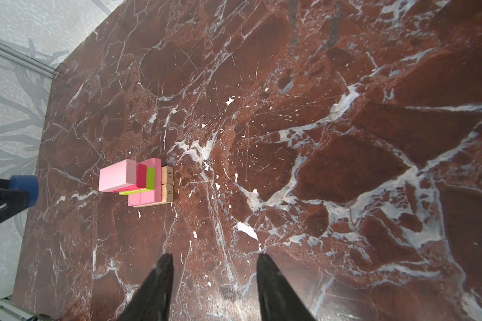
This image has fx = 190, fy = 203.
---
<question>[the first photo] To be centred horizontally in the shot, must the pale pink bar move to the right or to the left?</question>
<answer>right</answer>
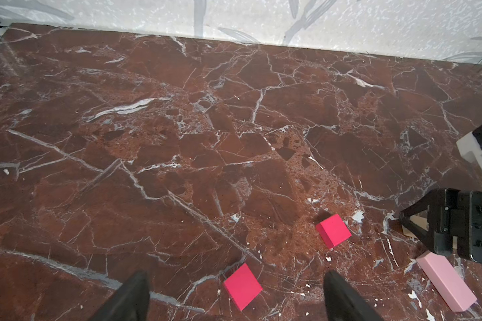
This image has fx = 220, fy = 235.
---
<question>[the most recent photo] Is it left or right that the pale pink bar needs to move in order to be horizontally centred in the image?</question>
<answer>left</answer>
